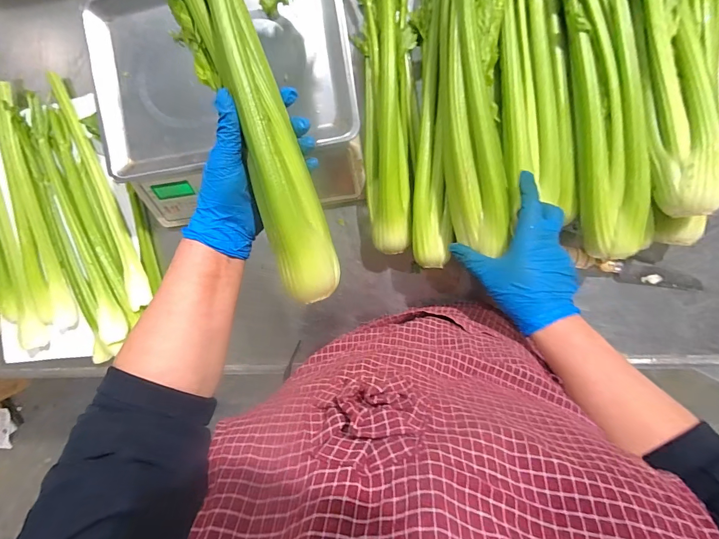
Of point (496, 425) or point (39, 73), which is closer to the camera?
point (496, 425)

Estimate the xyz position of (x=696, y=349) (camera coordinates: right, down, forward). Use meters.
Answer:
(0.468, 0.108, 0.573)

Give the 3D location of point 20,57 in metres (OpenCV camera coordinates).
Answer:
(-0.564, -0.353, 0.582)

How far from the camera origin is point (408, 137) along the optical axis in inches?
20.29

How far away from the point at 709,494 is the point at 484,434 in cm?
22.7

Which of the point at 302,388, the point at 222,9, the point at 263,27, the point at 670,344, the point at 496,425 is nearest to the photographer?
the point at 496,425

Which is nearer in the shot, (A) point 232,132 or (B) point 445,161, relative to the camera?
(A) point 232,132

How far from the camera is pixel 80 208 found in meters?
0.589

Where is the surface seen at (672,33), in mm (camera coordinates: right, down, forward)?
(369, -282, 460)

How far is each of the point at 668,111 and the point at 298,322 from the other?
54.4 cm

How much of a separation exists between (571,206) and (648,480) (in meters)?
0.372

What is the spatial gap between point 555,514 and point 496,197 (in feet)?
1.037

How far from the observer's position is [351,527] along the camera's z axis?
17.0cm

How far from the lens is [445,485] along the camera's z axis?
0.177 m

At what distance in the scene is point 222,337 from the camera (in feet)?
1.199

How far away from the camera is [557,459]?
0.204 m

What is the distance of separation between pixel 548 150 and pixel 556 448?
36.7 centimetres

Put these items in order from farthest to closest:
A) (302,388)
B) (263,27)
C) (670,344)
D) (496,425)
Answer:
(670,344) → (263,27) → (302,388) → (496,425)

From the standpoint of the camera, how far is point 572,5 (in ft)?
1.499

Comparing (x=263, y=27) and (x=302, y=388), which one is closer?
(x=302, y=388)

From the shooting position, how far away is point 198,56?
1.089 feet

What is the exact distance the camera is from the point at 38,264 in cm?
61.3

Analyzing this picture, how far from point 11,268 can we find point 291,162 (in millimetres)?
599
